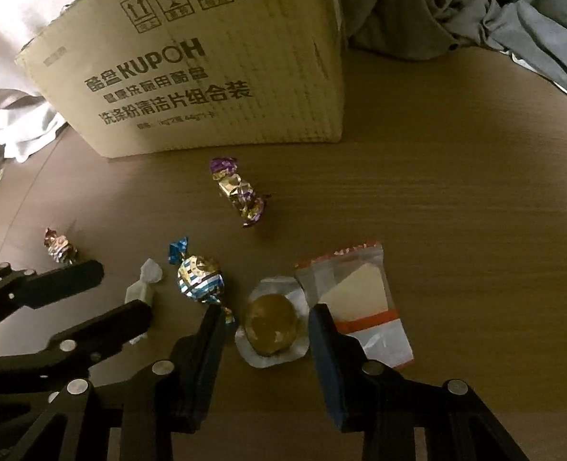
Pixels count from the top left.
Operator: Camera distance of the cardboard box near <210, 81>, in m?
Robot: About 0.153 m
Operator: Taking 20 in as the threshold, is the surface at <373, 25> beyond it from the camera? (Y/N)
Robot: N
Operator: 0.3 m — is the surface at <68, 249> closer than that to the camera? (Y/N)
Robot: Y
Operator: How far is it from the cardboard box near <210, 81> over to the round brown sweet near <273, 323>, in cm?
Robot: About 13.7 cm
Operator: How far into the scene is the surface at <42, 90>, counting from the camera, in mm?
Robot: About 160 mm
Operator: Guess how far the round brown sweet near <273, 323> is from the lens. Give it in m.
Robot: About 0.127 m
